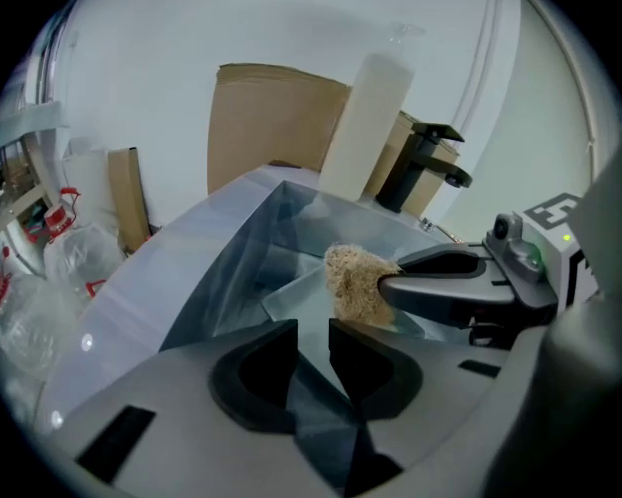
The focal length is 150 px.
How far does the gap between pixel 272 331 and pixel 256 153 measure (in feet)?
1.231

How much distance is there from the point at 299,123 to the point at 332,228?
0.790 feet

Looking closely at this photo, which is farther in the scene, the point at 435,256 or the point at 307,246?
the point at 307,246

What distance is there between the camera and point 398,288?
10.7 cm

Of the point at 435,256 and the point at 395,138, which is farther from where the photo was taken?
the point at 395,138

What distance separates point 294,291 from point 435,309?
0.156 metres

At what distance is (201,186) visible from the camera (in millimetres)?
380

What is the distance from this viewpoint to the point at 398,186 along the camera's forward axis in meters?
0.247

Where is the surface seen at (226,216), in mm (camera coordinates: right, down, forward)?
(-66, -25, 108)

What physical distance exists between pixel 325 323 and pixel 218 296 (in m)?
0.154

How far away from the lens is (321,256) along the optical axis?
12.14 inches

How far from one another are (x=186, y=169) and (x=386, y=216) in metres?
0.547

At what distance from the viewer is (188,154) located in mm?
319

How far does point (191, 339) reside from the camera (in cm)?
6.5

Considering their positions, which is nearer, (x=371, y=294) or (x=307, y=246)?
(x=371, y=294)

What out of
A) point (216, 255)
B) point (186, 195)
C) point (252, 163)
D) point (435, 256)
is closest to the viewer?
point (216, 255)

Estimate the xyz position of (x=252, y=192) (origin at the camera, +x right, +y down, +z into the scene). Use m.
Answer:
(-0.063, -0.061, 0.150)

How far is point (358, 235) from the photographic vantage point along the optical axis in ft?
0.873

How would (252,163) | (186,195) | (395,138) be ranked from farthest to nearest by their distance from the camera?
1. (186,195)
2. (252,163)
3. (395,138)

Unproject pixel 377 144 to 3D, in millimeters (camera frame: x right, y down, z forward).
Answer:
(90, -142, 170)

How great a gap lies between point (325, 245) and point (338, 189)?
11.0cm

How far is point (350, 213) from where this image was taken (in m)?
0.240

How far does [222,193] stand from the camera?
0.132 meters
